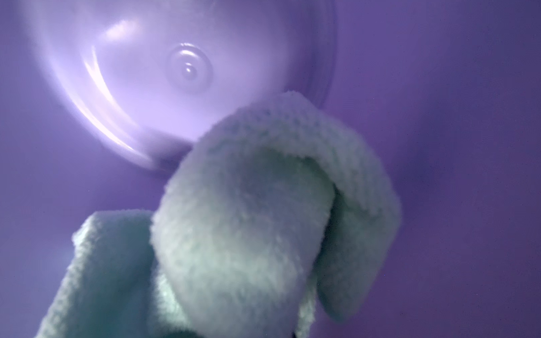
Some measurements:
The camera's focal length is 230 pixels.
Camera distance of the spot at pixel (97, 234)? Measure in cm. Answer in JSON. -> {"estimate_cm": 8.2}
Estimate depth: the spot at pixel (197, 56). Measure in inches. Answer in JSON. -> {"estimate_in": 4.8}
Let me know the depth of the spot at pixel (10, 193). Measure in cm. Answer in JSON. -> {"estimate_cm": 10.8}
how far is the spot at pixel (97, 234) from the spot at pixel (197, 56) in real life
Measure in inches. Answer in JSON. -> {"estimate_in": 3.7}
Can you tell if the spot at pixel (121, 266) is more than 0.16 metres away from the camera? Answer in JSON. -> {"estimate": false}
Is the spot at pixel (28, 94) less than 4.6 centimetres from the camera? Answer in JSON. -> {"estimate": false}
